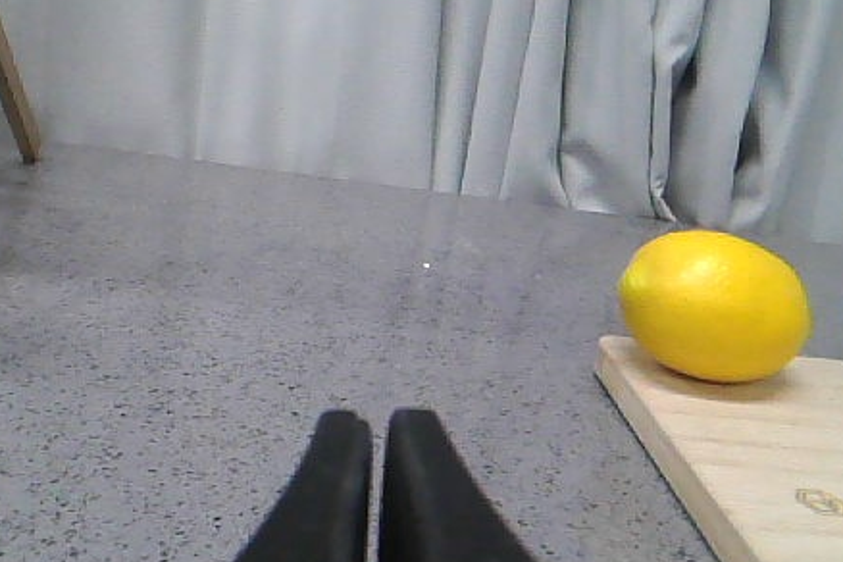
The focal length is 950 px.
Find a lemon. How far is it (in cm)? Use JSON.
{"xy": [715, 305], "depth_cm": 38.8}
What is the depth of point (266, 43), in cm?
76.2
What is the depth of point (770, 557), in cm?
29.6
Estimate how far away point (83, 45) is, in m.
0.74
